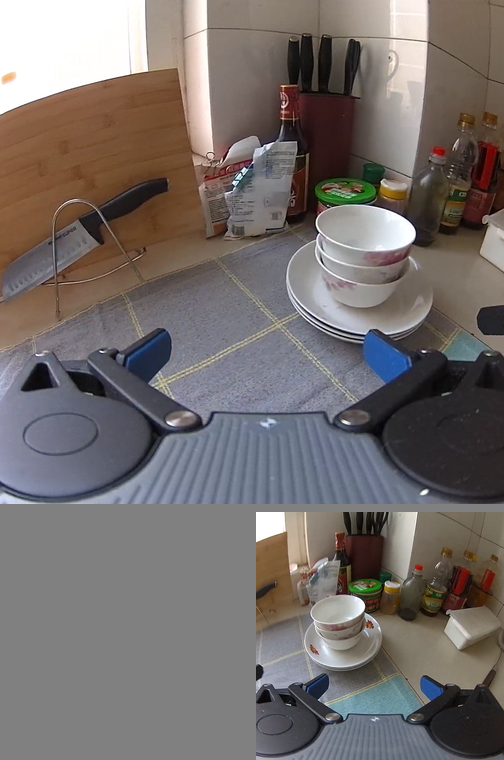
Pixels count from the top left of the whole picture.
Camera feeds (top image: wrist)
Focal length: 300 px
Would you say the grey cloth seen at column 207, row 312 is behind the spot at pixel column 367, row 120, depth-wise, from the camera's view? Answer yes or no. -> no
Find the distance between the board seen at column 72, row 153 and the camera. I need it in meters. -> around 0.328 meters
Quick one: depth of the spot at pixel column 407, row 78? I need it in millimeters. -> around 380 millimeters
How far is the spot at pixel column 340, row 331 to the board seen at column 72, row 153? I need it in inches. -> around 15.4 inches
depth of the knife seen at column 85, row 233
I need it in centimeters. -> around 34.3 centimeters
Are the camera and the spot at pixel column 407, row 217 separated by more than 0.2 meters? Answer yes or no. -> yes
